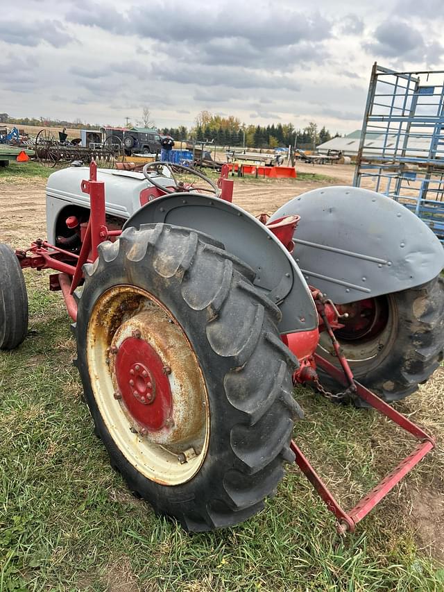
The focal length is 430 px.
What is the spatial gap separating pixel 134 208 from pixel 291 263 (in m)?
1.66

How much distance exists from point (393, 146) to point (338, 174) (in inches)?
826

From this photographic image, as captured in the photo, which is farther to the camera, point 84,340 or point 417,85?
point 417,85

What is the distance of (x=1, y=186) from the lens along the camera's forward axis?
38.9 feet

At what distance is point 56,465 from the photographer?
217 cm

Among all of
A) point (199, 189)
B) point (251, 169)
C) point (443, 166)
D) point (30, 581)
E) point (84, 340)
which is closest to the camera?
point (30, 581)

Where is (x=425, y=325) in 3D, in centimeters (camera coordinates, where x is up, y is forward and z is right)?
(-15, 229, 108)

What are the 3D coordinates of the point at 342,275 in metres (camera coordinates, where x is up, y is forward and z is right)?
(0.11, 2.36, 0.66)

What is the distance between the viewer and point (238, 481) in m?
1.49

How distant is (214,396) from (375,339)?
1.52 meters

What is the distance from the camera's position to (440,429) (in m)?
2.76

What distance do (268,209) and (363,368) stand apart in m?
9.72

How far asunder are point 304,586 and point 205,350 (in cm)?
107

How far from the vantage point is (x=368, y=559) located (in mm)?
1820

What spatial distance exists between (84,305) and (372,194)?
158cm

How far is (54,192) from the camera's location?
3633 millimetres

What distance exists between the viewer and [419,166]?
9.91 m

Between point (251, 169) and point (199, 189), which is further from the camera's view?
point (251, 169)

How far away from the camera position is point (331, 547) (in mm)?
1847

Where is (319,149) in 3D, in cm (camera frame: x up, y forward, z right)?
(1825, 5375, 1215)

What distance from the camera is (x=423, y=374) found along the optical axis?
2.40 meters

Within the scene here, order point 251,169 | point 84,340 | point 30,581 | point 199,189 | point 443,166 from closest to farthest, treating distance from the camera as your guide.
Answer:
1. point 30,581
2. point 84,340
3. point 199,189
4. point 443,166
5. point 251,169

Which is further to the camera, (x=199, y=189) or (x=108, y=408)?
(x=199, y=189)
